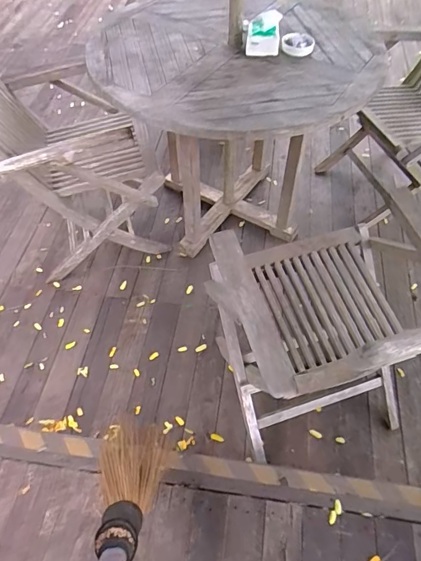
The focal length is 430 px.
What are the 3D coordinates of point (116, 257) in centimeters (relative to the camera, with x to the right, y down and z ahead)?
(-38.3, -9.5, 175.5)

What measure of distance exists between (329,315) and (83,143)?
87.4cm

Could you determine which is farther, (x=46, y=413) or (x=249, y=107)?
(x=46, y=413)

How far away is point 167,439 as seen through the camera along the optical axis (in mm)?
1348

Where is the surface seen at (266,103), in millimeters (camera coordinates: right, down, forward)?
(149, -471, 1147)

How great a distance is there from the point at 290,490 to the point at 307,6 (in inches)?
59.16

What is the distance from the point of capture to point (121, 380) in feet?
4.92

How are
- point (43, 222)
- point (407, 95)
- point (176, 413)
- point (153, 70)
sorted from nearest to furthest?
point (153, 70) → point (176, 413) → point (407, 95) → point (43, 222)

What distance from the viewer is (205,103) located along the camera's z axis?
1156mm

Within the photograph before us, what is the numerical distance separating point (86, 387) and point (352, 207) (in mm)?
1339

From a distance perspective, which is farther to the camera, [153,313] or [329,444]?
[153,313]

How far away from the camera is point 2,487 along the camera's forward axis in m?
1.18

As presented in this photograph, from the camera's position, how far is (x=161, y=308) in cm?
166.1

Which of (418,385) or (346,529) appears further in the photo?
(418,385)

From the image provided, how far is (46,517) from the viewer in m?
1.13

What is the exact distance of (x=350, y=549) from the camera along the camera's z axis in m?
1.10

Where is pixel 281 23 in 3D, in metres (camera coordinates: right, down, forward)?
(0.215, -0.781, 1.306)

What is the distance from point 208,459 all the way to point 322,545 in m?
0.36

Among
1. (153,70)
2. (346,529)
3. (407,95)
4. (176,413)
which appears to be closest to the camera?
(346,529)

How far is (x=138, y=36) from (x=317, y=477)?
1.44m

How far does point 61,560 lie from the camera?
107.3cm

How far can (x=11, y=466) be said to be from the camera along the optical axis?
1210 millimetres

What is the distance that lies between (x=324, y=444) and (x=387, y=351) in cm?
96.8
